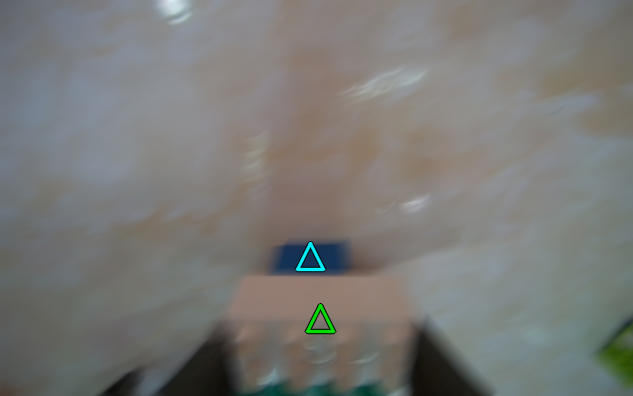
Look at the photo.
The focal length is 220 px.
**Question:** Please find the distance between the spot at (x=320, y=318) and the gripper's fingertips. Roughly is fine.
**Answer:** about 3 cm

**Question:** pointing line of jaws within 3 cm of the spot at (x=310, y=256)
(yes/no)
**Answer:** yes

